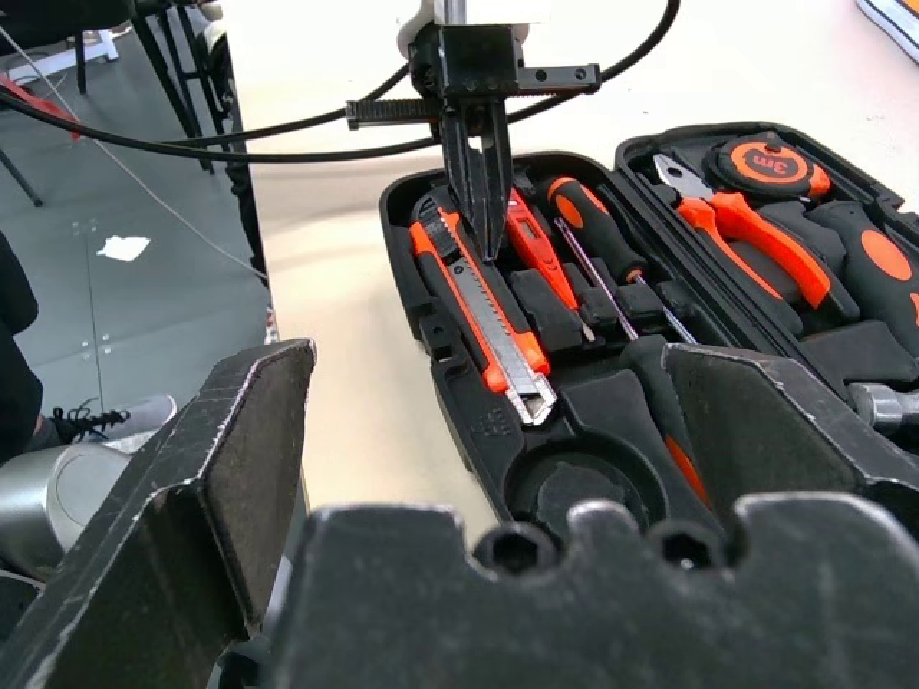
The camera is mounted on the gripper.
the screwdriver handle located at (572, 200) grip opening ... 2 cm
